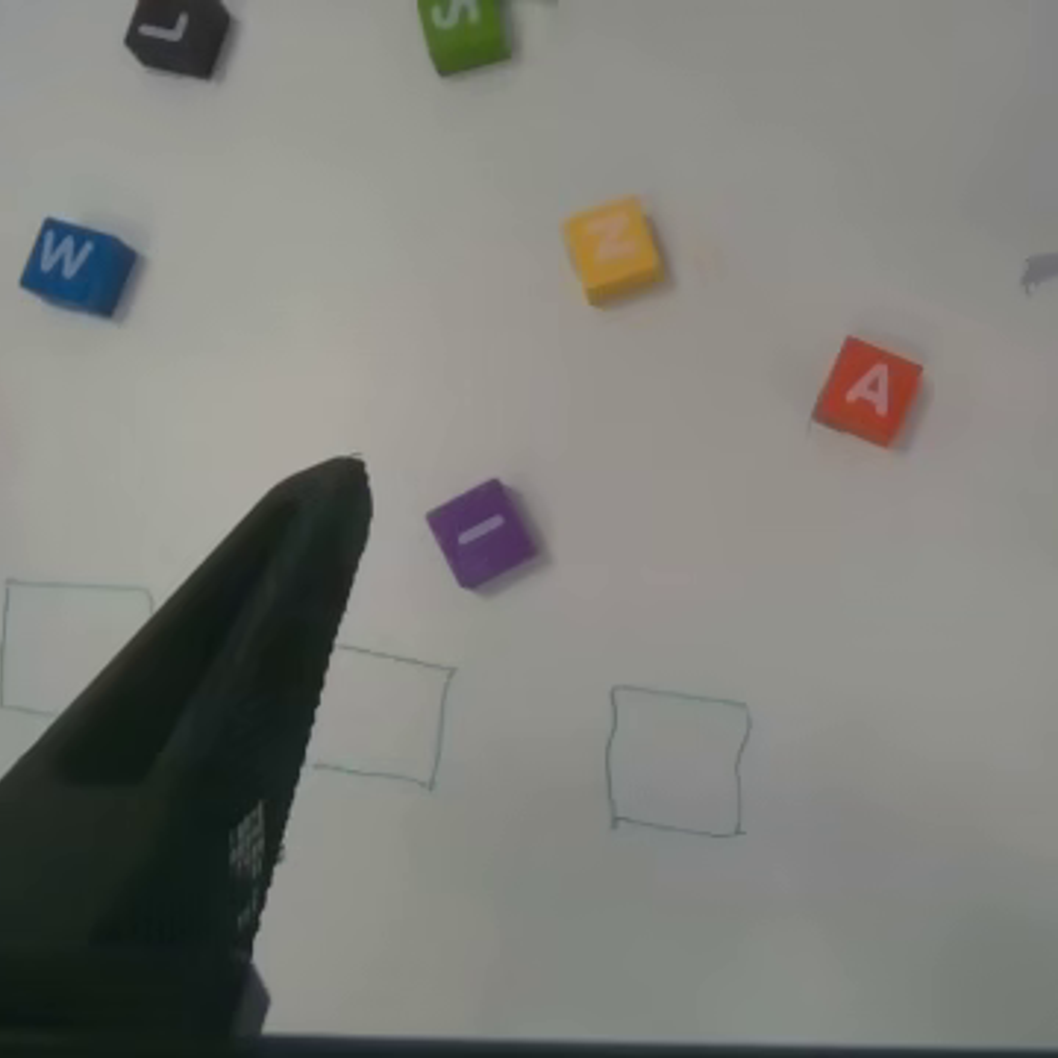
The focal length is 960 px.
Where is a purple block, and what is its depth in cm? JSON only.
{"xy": [480, 530], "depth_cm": 34.1}
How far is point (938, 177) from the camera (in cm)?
36.9
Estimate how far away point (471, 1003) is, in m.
0.336
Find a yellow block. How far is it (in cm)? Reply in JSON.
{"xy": [609, 233], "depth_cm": 35.4}
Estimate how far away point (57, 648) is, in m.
0.357
